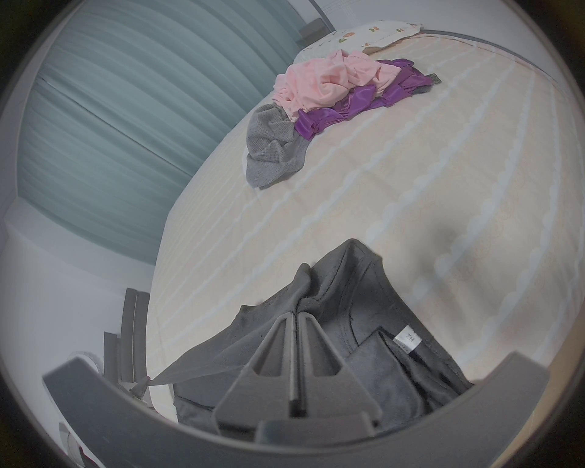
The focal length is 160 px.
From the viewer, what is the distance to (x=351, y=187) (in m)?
0.206

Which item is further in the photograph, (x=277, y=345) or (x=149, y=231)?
(x=149, y=231)

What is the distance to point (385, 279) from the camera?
5.39 inches

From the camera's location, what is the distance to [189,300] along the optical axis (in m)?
0.362

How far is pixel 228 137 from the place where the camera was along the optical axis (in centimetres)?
85.7

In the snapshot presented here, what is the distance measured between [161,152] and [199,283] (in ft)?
4.674

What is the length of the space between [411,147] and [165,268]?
37.13 inches

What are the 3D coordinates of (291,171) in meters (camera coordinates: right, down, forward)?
(-0.001, -0.118, 0.287)

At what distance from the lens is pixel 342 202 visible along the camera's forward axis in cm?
20.6

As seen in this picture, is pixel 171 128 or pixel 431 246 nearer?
pixel 431 246

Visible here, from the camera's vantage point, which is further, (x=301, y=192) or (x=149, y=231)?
(x=149, y=231)

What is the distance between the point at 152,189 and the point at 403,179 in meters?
1.902

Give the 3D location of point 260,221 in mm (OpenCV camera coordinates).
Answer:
(-59, -25, 295)

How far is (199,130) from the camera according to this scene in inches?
41.97

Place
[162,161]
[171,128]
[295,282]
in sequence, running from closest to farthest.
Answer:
[295,282] < [171,128] < [162,161]

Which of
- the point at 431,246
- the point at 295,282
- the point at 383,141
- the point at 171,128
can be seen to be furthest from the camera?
the point at 171,128

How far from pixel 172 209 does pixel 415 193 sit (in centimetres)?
156.4

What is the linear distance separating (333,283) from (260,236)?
0.548ft

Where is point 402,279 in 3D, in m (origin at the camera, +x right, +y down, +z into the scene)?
(0.107, 0.044, 0.131)

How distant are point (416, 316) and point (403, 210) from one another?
0.111 meters

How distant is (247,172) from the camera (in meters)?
0.343

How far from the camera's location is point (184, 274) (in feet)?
1.439

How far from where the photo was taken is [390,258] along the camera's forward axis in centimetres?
14.6
